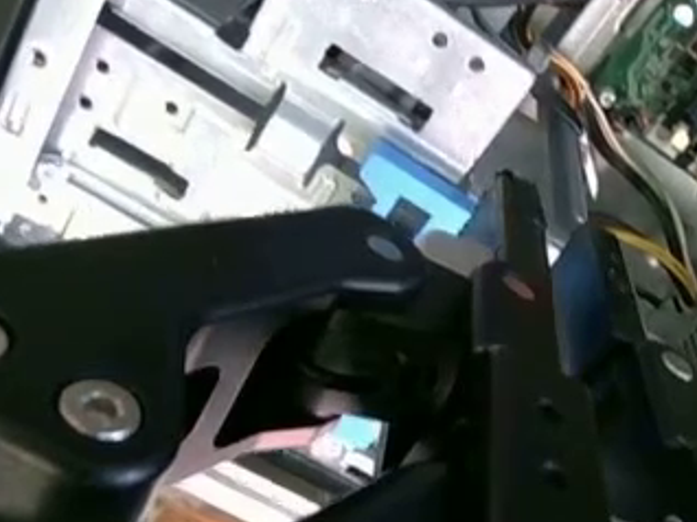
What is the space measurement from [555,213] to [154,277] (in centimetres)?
16.3

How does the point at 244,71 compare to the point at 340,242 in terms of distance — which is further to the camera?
the point at 244,71

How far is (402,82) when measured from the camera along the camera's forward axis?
0.205 metres

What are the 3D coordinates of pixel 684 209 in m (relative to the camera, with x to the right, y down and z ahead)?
(0.148, -0.023, 0.368)

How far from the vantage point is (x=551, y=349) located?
10.1 centimetres

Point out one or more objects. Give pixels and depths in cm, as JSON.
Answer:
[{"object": "cage", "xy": [332, 47], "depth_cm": 20.7}]

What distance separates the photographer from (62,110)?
22.7cm

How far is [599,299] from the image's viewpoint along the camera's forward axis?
0.425ft

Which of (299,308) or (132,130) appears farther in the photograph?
(132,130)

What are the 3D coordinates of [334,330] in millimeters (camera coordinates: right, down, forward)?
(-1, 8, 106)

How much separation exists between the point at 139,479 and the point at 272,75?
0.153m

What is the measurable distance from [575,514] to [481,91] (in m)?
0.142

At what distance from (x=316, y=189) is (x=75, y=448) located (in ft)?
0.527

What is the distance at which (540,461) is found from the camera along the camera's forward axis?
0.081m

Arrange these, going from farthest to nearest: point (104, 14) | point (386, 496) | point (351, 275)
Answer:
point (104, 14), point (351, 275), point (386, 496)

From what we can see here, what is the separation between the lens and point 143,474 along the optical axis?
0.072 meters

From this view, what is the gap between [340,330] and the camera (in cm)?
10.6

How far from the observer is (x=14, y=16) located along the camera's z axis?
20.4 centimetres
